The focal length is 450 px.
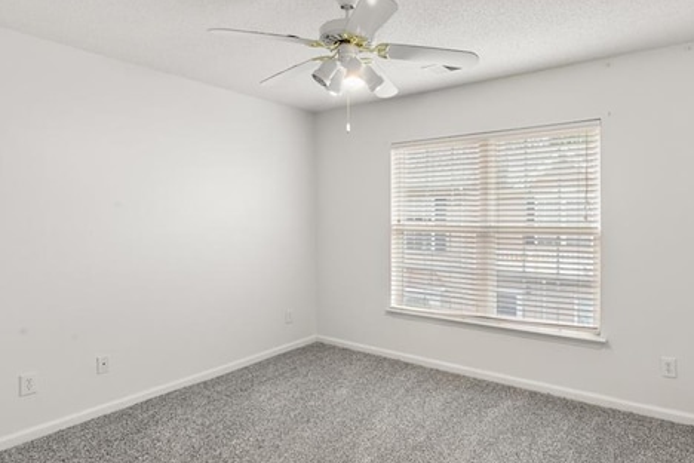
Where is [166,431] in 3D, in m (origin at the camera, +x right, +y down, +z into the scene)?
(-1.06, 1.19, 2.83)

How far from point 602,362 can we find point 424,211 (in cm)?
176

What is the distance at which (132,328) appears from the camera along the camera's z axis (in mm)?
3276

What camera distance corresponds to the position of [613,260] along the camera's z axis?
279cm

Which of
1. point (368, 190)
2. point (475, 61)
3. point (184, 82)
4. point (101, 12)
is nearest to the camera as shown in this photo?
point (475, 61)

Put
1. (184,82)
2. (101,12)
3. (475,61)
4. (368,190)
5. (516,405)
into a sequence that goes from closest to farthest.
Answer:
(475,61), (101,12), (516,405), (184,82), (368,190)

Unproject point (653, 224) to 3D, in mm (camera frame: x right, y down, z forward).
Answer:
(1930, -43, 2621)

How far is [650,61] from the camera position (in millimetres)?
2579

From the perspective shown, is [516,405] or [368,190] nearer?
[516,405]

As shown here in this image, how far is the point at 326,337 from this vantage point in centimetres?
452

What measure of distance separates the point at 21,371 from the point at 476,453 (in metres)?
2.61

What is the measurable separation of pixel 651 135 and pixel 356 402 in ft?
8.53

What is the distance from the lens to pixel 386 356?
4024mm

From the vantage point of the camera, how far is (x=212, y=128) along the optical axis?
145 inches

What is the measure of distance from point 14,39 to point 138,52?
612mm

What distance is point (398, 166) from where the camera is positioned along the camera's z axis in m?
3.98

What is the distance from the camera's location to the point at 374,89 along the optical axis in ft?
7.92

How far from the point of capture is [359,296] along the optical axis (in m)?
4.24

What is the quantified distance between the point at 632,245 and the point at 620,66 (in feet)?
3.83

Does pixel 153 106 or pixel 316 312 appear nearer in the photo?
pixel 153 106

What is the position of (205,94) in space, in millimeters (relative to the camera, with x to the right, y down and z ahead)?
(-1100, -1088, 3620)

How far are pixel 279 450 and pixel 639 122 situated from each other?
9.58ft

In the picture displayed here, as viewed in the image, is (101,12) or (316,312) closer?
(101,12)
